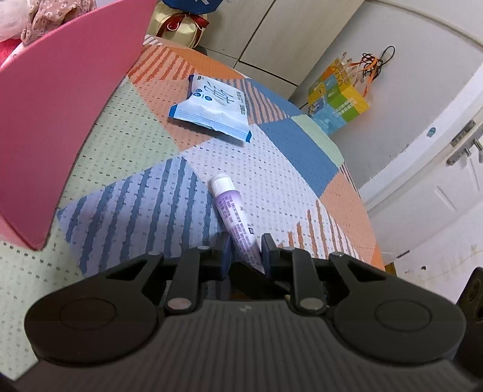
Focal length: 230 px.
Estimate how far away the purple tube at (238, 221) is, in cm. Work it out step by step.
Real span ≈ 1.7 cm
Edges: (225, 227), (247, 218)
Span in pixels = √((247 - 225)² + (227 - 218)²) = 24 px
Depth = focal length × real span / span in pixels = 230 × 1.7 / 24 = 16.3 cm
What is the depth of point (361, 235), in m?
0.277
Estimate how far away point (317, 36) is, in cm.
81.1
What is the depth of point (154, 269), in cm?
7.9
